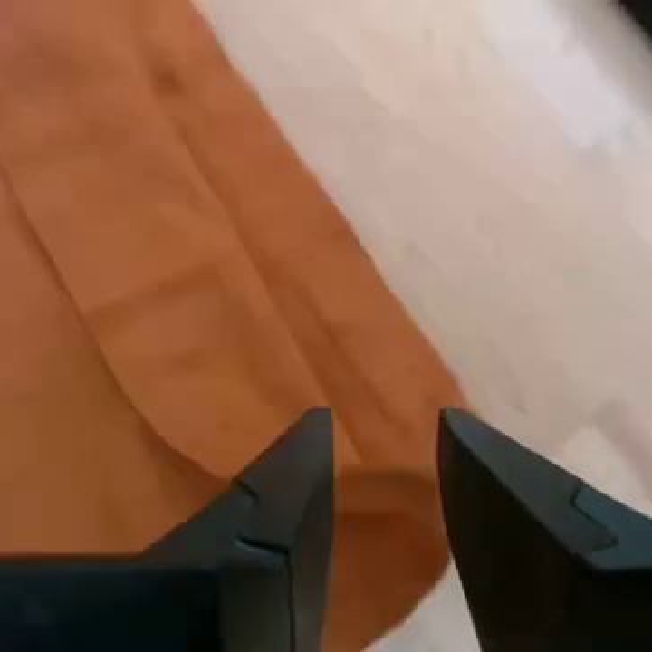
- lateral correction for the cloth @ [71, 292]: left
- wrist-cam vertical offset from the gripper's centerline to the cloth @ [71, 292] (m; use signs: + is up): 0.009
